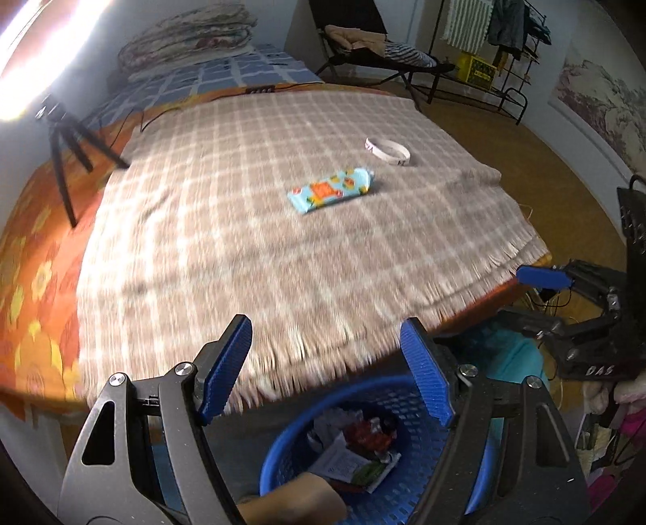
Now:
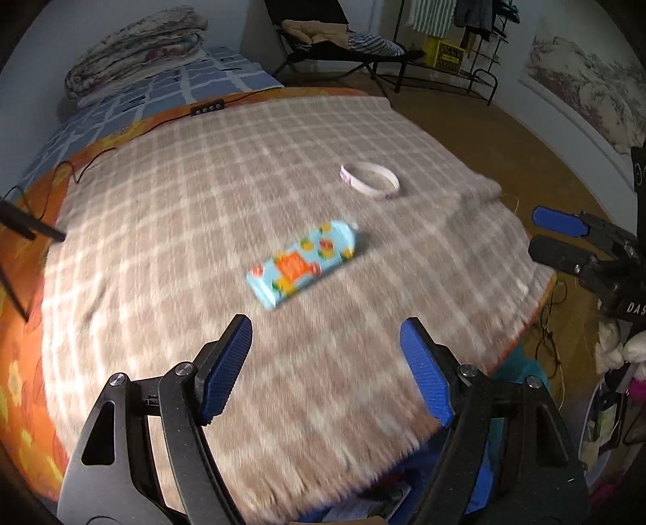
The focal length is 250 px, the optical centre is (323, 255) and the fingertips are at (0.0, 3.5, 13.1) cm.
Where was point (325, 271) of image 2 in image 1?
[346, 196]
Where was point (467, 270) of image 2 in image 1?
[460, 221]
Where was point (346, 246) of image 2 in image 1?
[364, 184]
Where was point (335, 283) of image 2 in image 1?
[352, 205]
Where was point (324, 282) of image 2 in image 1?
[344, 203]
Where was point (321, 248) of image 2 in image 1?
[345, 183]
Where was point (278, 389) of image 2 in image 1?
[299, 266]
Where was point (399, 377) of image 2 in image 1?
[396, 276]
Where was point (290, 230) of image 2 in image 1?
[323, 172]
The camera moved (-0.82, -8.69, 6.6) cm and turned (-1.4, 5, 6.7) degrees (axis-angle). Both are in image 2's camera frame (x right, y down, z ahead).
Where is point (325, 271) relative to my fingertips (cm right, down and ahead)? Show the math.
Same point in image 1: (346, 196)
Lens distortion: small
Without the rotation = (346, 196) rotated by (1.4, -5, -6.7) degrees = (317, 189)
Parallax in y = 189 - 271 = -82 px
Pixels from centre = 189 - 255 = -66 px
Depth = (focal length * move down - pixels from centre * move ahead) / parallax = (250 * (-8.69) - (-66) * 6.6) / (-82) = (-2172.5 - (-435.6)) / (-82) = -1736.9 / (-82) = 21.2 cm
Right of the camera = (x - centre x) * depth / focal length = (325 - 323) * 21.2 / 250 = 0.2 cm
Down from the camera = (y - centre y) * depth / focal length = (271 - 255) * 21.2 / 250 = 1.4 cm
Offset = (right, down, depth) - fingertips = (0.2, 1.4, 21.2) - (0.0, 3.5, 13.1) = (0.2, -2.1, 8.1) cm
Would closing now pinch that exact spot? no
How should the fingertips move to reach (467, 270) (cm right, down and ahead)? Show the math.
Same point in image 1: (460, 221)
Lens distortion: too large to triangulate
Estimated depth: about 23.6 cm
Right of the camera: about 15.5 cm
Down from the camera: about 1.6 cm
Offset = (right, down, depth) - fingertips = (15.5, 1.6, 23.6) - (0.0, 3.5, 13.1) = (15.5, -1.9, 10.5) cm
Would closing now pinch that exact spot? no
